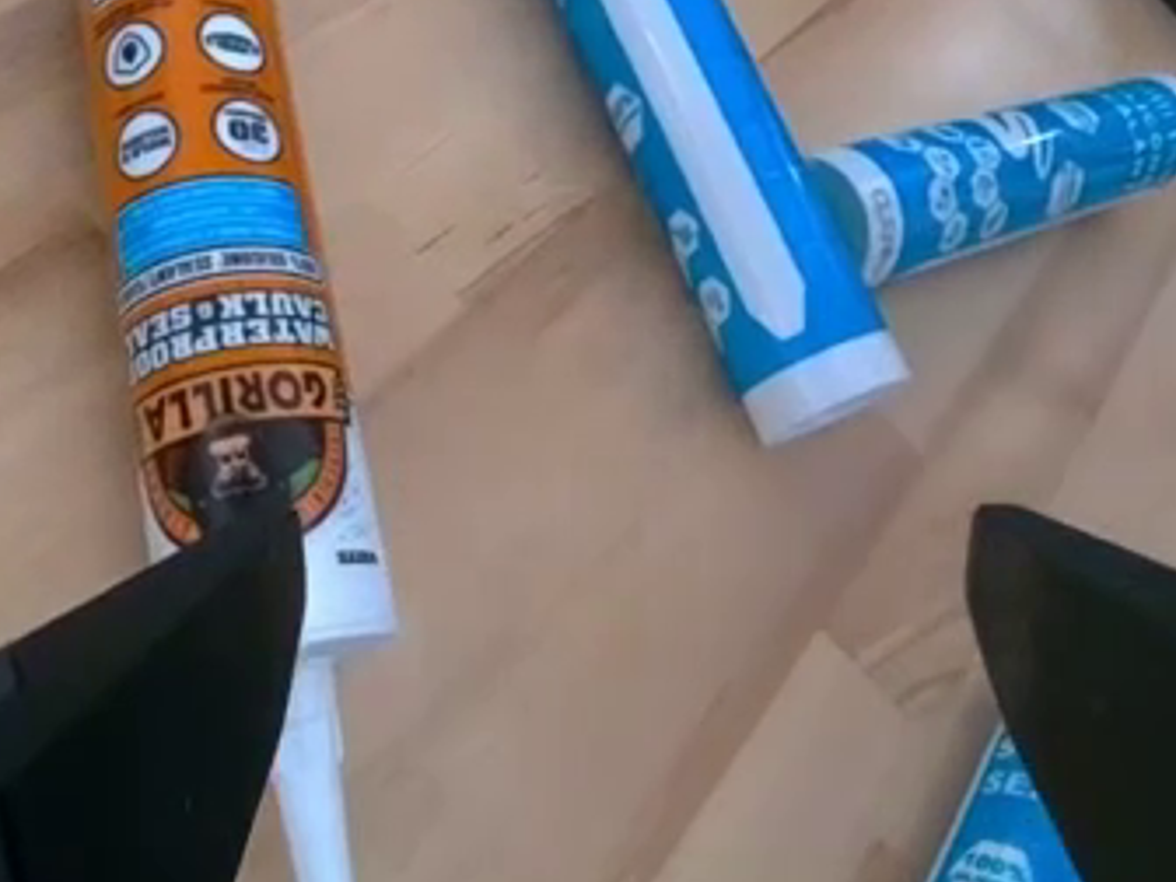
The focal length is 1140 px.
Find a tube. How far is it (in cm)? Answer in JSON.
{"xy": [246, 425], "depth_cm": 23.3}
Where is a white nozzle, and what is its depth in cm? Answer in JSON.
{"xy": [309, 757], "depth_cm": 23.0}
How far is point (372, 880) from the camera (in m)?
0.254
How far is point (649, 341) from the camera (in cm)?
34.9
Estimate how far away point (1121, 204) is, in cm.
49.1
